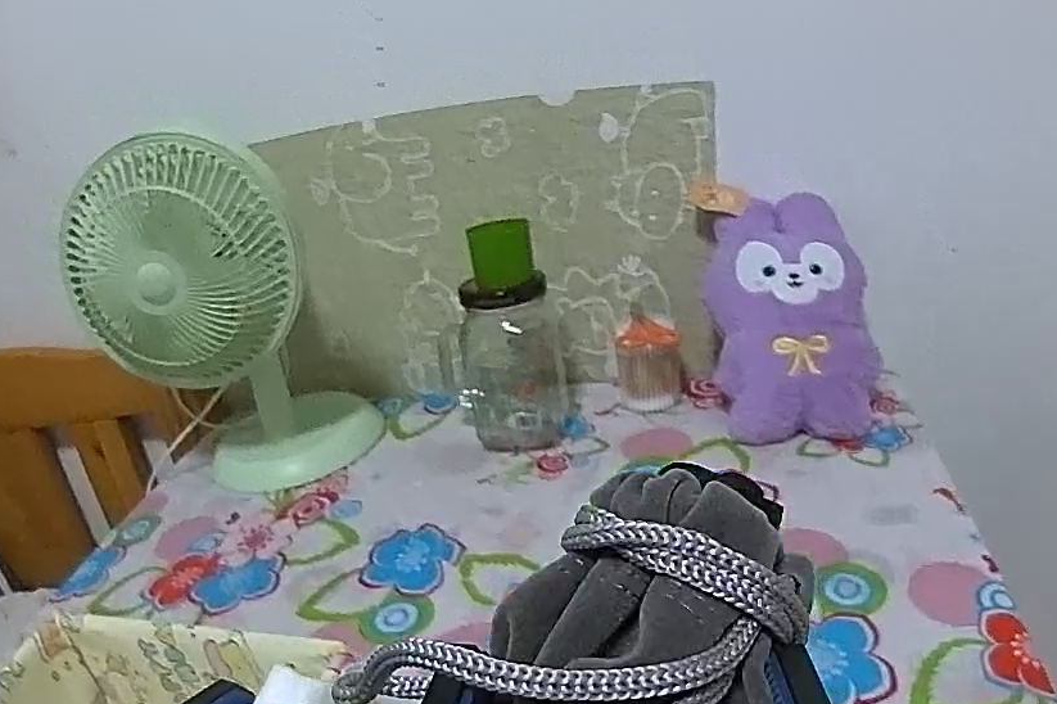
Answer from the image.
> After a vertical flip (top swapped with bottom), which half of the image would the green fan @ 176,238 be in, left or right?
left
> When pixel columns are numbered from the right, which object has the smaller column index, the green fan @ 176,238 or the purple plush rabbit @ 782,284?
the purple plush rabbit
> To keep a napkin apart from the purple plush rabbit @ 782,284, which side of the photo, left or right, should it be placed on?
left
